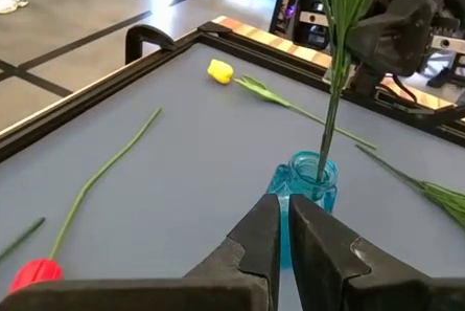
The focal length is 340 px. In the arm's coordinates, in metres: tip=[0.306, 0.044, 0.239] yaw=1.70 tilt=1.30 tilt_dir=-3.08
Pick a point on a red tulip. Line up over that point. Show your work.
Red tulip: pixel (41, 270)
Spot straight below the gripper: below the image
Offset right in the image: about -0.142 m
Offset up in the image: about 0.090 m
Image right, in the arm's axes = (cos(yaw), sin(yaw)) = (cos(1.70), sin(1.70)) = (-0.129, 0.992)
Image up, in the arm's axes = (-sin(yaw), cos(yaw)) = (-0.992, -0.129)
Move = offset right * image right + offset up * image up = -0.142 * (-0.129, 0.992) + 0.090 * (-0.992, -0.129) = (-0.071, -0.152) m
Goal = tip + move = (0.306, 0.044) + (-0.071, -0.152) = (0.235, -0.108) m
Distance to move = sqrt((-0.071)^2 + (-0.152)^2) = 0.168 m
Already lined up (within 0.02 m)? 0.168 >= 0.02, so no
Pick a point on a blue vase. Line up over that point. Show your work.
Blue vase: pixel (294, 179)
Spot straight below the gripper: below the image
Offset right in the image: about 0.055 m
Offset up in the image: about 0.154 m
Image right, in the arm's axes = (cos(yaw), sin(yaw)) = (cos(1.70), sin(1.70)) = (-0.129, 0.992)
Image up, in the arm's axes = (-sin(yaw), cos(yaw)) = (-0.992, -0.129)
Move = offset right * image right + offset up * image up = 0.055 * (-0.129, 0.992) + 0.154 * (-0.992, -0.129) = (-0.160, 0.035) m
Goal = tip + move = (0.306, 0.044) + (-0.160, 0.035) = (0.146, 0.079) m
Distance to move = sqrt((-0.160)^2 + 0.035^2) = 0.164 m
Already lined up (within 0.02 m)? 0.164 >= 0.02, so no
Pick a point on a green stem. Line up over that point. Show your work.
Green stem: pixel (119, 154)
Spot straight below the gripper: below the image
Offset right in the image: about -0.134 m
Offset up in the image: about 0.273 m
Image right, in the arm's axes = (cos(yaw), sin(yaw)) = (cos(1.70), sin(1.70)) = (-0.129, 0.992)
Image up, in the arm's axes = (-sin(yaw), cos(yaw)) = (-0.992, -0.129)
Move = offset right * image right + offset up * image up = -0.134 * (-0.129, 0.992) + 0.273 * (-0.992, -0.129) = (-0.254, -0.168) m
Goal = tip + move = (0.306, 0.044) + (-0.254, -0.168) = (0.052, -0.124) m
Distance to move = sqrt((-0.254)^2 + (-0.168)^2) = 0.305 m
Already lined up (within 0.02 m)? 0.305 >= 0.02, so no
